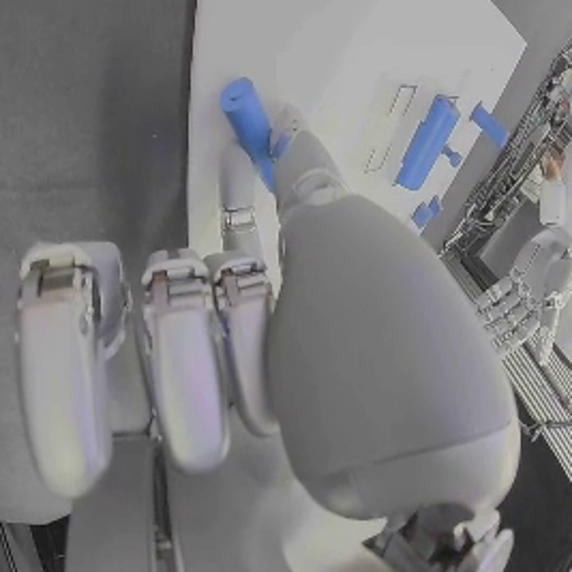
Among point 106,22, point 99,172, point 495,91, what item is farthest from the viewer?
point 495,91

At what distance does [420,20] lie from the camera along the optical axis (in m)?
0.128

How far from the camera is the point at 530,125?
1.637ft

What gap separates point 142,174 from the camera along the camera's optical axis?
116 millimetres

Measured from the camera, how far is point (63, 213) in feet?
0.342

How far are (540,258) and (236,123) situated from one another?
0.434 m

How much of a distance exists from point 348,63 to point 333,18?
0.084ft

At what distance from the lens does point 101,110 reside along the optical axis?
0.285 feet

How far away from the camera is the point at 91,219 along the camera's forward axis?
0.116 meters

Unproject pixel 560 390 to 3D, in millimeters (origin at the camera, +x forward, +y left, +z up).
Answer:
(768, -998, -374)

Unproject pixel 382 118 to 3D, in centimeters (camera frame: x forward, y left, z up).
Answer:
(17.1, -6.4, 8.8)

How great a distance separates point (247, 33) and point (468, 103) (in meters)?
0.256

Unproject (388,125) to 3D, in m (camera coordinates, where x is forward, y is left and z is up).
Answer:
(0.179, -0.072, 0.089)

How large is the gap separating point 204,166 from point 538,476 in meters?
1.581

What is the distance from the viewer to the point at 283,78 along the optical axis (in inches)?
4.51

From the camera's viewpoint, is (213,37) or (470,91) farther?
(470,91)

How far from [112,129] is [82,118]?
0.013 metres

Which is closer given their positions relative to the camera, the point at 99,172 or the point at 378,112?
the point at 99,172

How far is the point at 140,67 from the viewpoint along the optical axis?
0.084 metres

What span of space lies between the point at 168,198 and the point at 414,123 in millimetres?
182

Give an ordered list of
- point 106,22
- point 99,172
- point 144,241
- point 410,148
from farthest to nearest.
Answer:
point 410,148, point 144,241, point 99,172, point 106,22

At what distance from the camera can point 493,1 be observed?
0.147 meters

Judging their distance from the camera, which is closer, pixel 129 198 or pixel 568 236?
pixel 129 198
